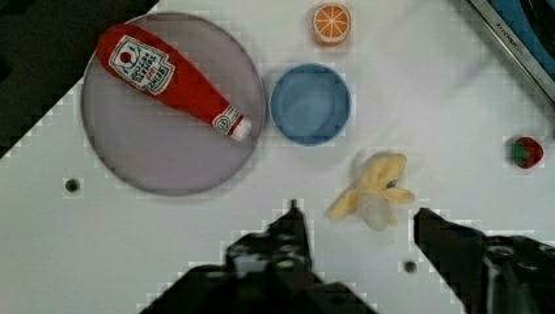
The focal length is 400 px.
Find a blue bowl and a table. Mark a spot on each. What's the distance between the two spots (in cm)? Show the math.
Blue bowl: pixel (310, 102), depth ≈ 55.1 cm
Table: pixel (162, 249), depth ≈ 56.4 cm
Gap across the image ≈ 28.9 cm
Depth gap = 56.4 − 55.1 = 1.3 cm
Straight-line distance = √(gap across the image² + depth gap²) = √(28.9² + 1.3²) = 28.9 cm
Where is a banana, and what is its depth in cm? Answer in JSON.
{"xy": [375, 191], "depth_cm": 55.1}
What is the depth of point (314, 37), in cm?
55.9
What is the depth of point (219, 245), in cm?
56.1
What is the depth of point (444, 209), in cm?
55.0
